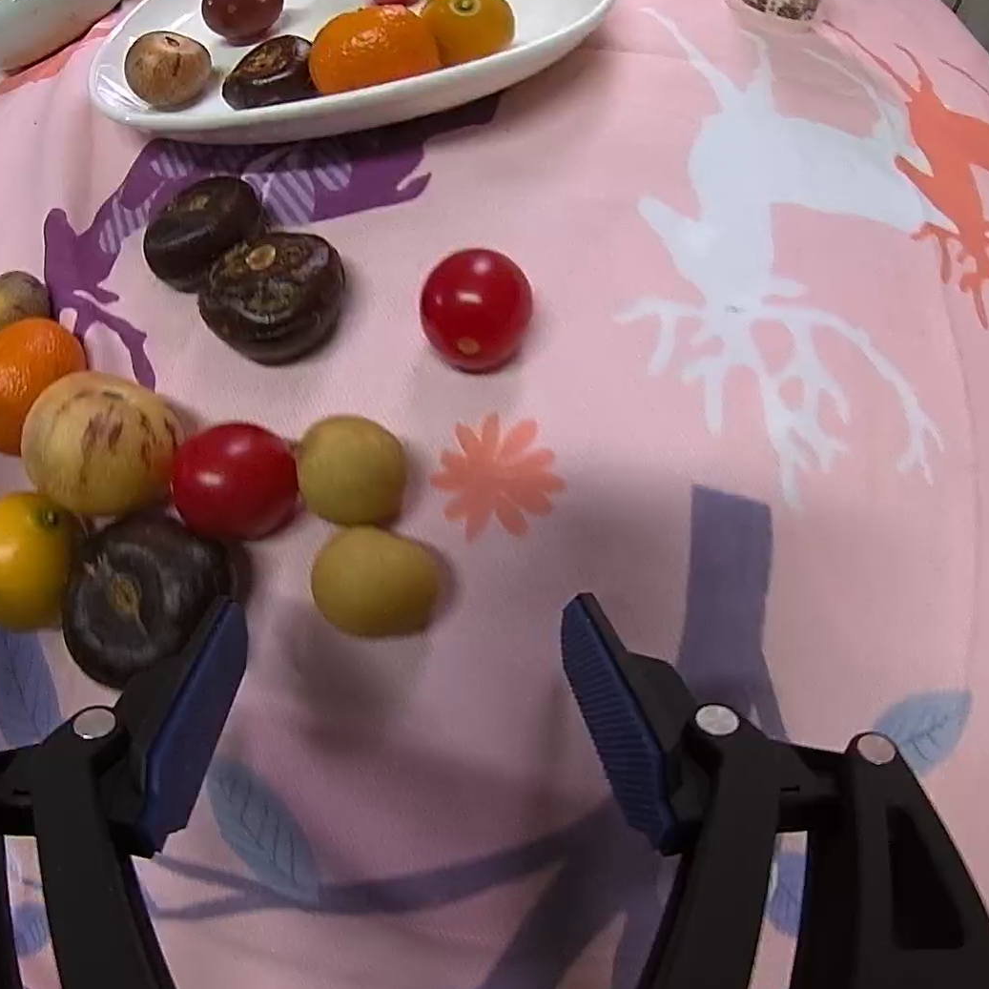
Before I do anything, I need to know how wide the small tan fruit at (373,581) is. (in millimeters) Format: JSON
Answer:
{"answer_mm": 31}
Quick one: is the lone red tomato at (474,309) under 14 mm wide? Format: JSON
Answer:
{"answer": false}
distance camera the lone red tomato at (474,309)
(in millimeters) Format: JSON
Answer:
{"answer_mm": 142}
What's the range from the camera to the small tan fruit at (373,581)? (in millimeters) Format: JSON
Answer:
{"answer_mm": 123}
